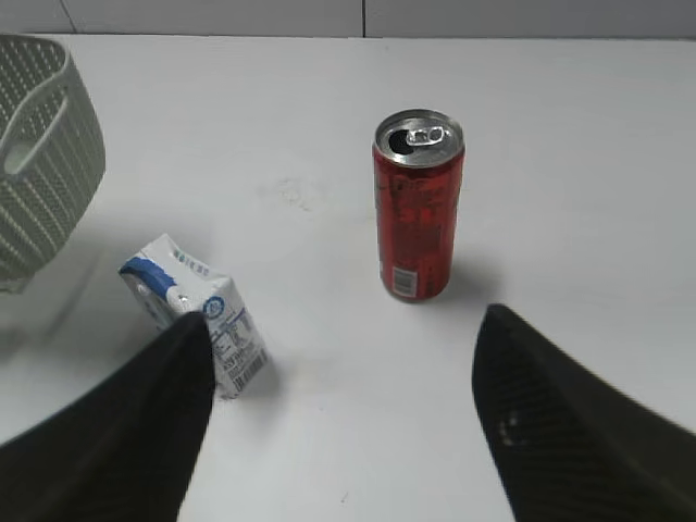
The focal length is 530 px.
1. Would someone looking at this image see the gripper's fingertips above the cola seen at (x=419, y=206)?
No.
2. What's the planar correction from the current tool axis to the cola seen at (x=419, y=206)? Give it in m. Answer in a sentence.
Go 0.049 metres to the right and 0.043 metres down.
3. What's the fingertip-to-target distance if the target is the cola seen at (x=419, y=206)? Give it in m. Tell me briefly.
0.217 metres.
